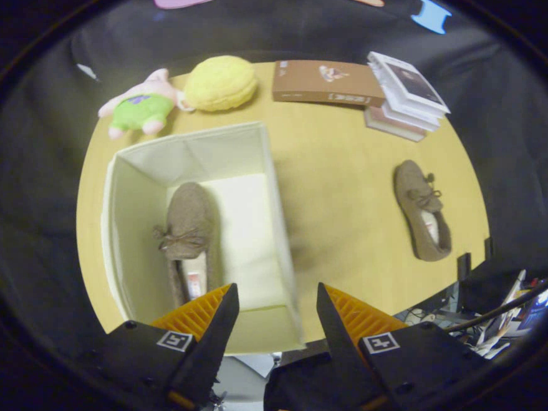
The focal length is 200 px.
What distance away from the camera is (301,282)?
33.6 centimetres

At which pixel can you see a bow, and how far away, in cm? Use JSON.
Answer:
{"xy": [182, 245], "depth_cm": 27.0}

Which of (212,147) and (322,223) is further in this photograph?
(322,223)

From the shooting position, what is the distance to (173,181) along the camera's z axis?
1.101 ft

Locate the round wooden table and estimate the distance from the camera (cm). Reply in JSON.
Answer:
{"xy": [338, 190], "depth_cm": 38.0}

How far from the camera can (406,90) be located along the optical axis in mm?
339

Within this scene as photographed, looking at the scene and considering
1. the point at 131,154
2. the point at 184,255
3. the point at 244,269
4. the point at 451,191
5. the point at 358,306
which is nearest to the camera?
the point at 358,306

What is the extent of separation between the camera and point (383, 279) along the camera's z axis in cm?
33.6

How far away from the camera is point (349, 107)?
0.437 m

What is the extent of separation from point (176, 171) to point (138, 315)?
25.8 centimetres

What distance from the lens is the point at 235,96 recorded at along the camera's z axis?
35.7 cm

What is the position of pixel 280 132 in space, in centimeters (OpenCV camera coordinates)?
(1.1, -17.8, 40.9)

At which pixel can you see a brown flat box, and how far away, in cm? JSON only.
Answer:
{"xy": [325, 83], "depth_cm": 38.6}

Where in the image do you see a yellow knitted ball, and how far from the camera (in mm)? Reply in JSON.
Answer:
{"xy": [220, 83], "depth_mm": 327}

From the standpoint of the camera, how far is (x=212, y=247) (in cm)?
29.9

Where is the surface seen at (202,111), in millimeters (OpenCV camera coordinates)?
(-175, -258, 425)

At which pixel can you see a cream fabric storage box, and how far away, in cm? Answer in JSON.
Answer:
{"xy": [273, 190], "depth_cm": 18.9}

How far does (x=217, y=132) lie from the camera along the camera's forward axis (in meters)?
0.217

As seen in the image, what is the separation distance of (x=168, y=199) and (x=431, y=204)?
19.42 inches

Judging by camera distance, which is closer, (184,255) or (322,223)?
(184,255)

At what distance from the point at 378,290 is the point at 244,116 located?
510mm

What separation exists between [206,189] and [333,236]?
257mm
